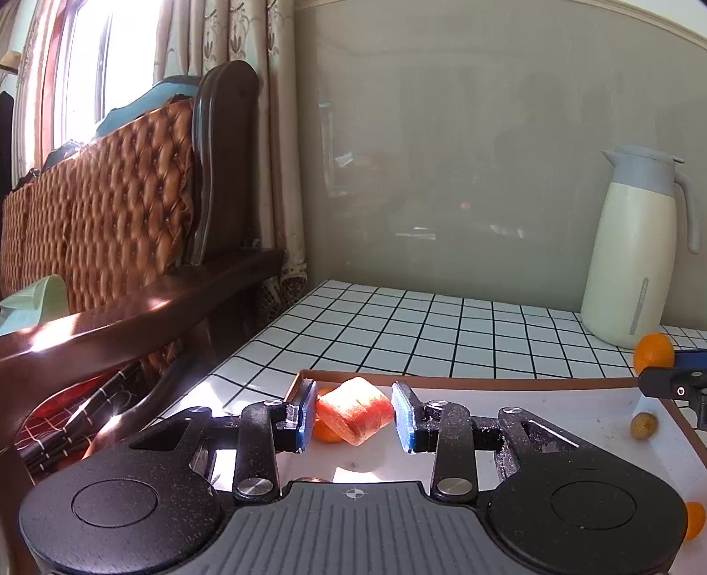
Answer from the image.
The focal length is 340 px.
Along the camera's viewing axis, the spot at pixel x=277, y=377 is 13.2 inches out.
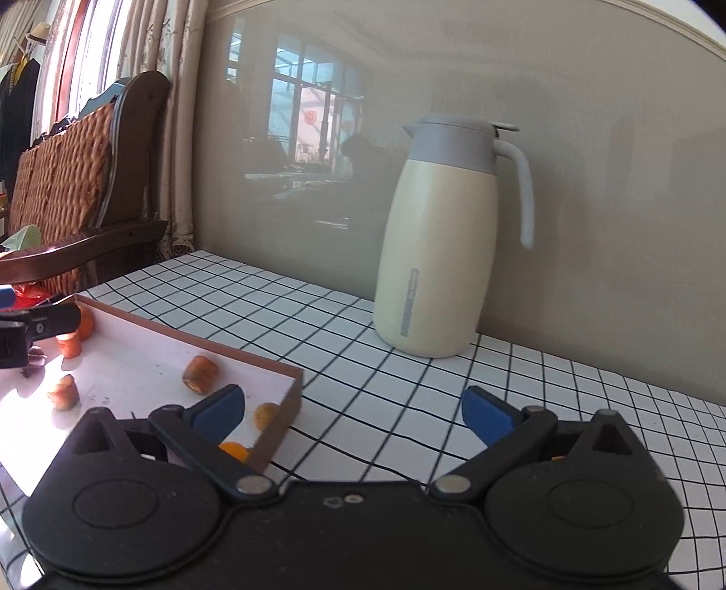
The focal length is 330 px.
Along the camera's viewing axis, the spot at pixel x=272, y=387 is 11.0 inches out.
